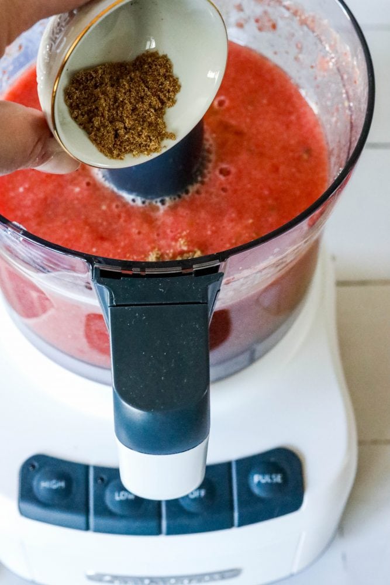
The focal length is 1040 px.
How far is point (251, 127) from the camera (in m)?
0.505
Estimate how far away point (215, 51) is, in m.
0.422
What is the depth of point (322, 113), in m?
0.517
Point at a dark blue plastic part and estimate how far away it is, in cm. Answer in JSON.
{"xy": [152, 518], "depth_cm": 49.3}
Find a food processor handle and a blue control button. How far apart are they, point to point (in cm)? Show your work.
Food processor handle: at (159, 375), depth ≈ 38.5 cm
Blue control button: at (54, 492), depth ≈ 49.1 cm
Difference in the image plane ≈ 8.3 cm
Depth difference = 49.1 - 38.5 = 10.6 cm
Total distance = √(difference in the image plane² + depth difference²) = √(8.3² + 10.6²) = 13.5 cm
